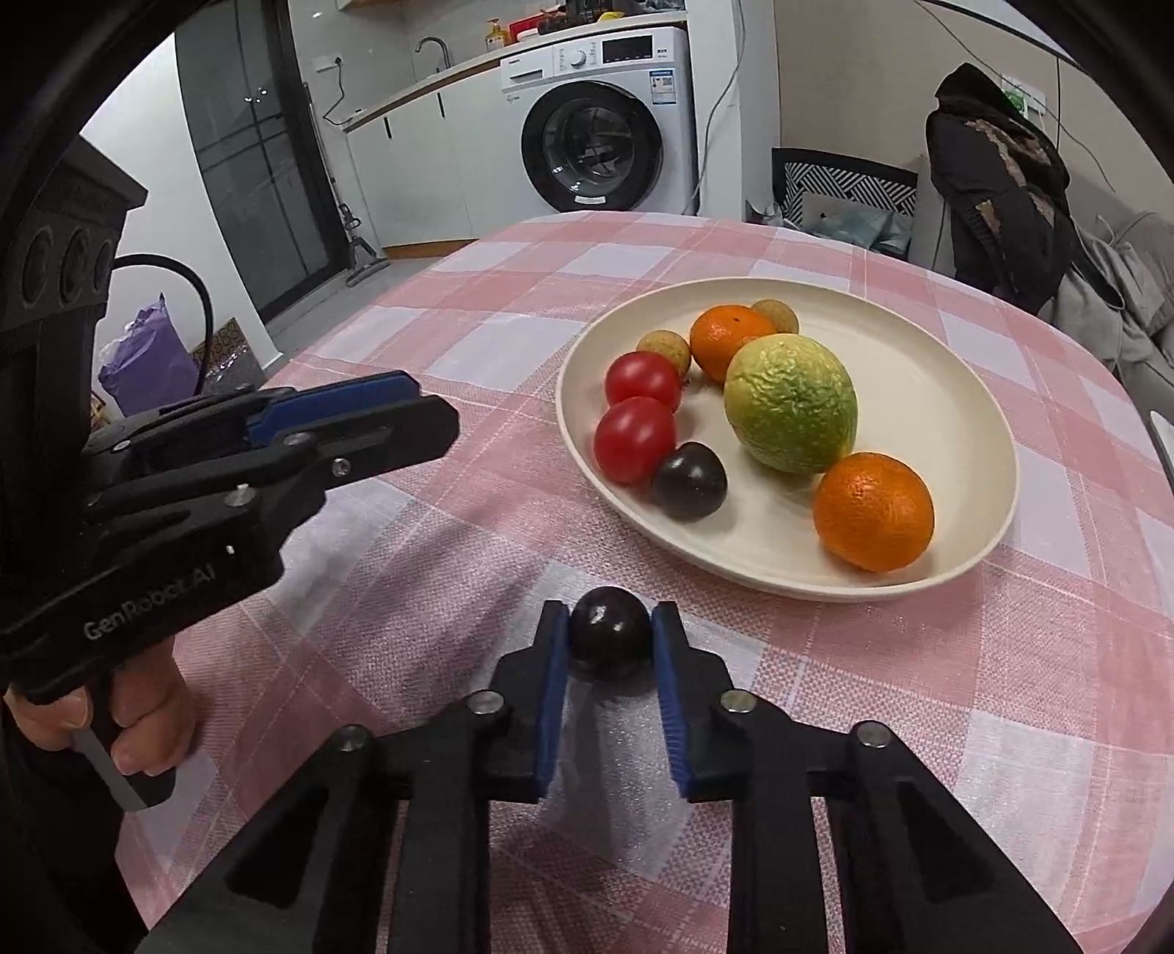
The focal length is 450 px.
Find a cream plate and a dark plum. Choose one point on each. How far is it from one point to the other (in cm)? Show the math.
Cream plate: pixel (976, 410), depth ≈ 15.6 cm
Dark plum: pixel (690, 481), depth ≈ 14.9 cm
Offset in the image plane ≈ 15.2 cm
Depth offset = 15.6 - 14.9 = 0.7 cm
Total distance = sqrt(offset in the image plane^2 + depth offset^2) = sqrt(15.2^2 + 0.7^2) = 15.2 cm
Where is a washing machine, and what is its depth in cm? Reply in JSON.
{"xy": [608, 139], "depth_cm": 124.1}
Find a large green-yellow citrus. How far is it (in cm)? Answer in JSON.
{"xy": [791, 402], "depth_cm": 13.8}
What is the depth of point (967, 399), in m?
0.16
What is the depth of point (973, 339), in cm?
23.4
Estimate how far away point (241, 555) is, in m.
0.08
